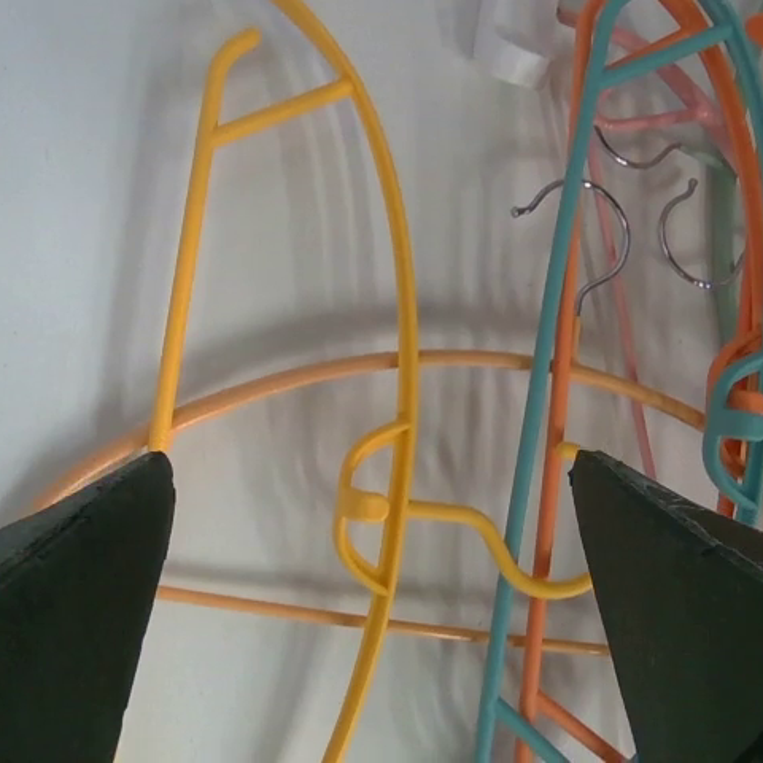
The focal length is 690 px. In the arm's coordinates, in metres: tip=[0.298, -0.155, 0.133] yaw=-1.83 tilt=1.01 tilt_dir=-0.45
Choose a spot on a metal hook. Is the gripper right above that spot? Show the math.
Metal hook: at (706, 285)
Spot straight below the gripper: (283, 462)
Error right in the image: about 0.203 m
Error up in the image: about 0.084 m
Image right, in the arm's axes = (cos(yaw), sin(yaw)) = (cos(-1.83), sin(-1.83)) = (-0.256, -0.967)
Image up, in the arm's axes = (-sin(yaw), cos(yaw)) = (0.967, -0.256)
Move = error right * image right + error up * image up = 0.203 * (-0.256, -0.967) + 0.084 * (0.967, -0.256) = (0.029, -0.218) m
New position = tip + move = (0.298, -0.155) + (0.029, -0.218) = (0.327, -0.373) m
Length of the move = sqrt(0.029^2 + (-0.218)^2) = 0.220 m
Lined up (within 0.02 m)? 0.220 >= 0.02, so no
